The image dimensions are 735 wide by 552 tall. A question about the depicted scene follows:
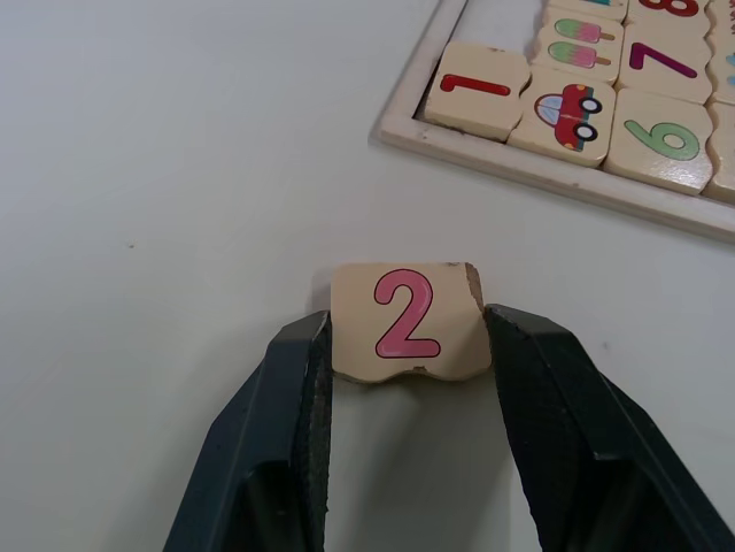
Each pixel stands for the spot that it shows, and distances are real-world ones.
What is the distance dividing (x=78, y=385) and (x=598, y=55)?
0.179m

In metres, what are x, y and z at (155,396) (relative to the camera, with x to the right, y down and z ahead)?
(-0.045, 0.026, 0.095)

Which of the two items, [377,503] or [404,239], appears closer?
[377,503]

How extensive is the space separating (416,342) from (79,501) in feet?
0.238

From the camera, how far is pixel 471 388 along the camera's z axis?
10.0 cm

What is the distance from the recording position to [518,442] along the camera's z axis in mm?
81

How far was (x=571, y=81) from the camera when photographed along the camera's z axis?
5.63 inches

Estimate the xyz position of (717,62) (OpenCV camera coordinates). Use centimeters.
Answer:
(11.8, -7.1, 15.0)

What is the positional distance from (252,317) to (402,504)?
52 millimetres

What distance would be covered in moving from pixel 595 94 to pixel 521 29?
39 mm

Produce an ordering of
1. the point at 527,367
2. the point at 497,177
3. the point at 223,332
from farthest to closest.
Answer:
the point at 497,177, the point at 223,332, the point at 527,367

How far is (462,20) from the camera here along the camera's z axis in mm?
160

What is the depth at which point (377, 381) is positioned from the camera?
96 millimetres

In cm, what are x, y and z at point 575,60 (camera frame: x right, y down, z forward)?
(6.9, -7.1, 14.8)

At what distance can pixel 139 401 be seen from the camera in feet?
0.311

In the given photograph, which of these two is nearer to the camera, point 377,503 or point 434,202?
point 377,503

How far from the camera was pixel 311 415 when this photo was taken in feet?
0.223

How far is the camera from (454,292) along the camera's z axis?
10.2cm

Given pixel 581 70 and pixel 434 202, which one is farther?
pixel 581 70

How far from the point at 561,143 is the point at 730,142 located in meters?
0.052

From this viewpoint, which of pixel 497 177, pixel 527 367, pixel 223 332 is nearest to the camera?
pixel 527 367

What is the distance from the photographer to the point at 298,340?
3.13 inches

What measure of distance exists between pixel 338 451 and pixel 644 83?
146 millimetres
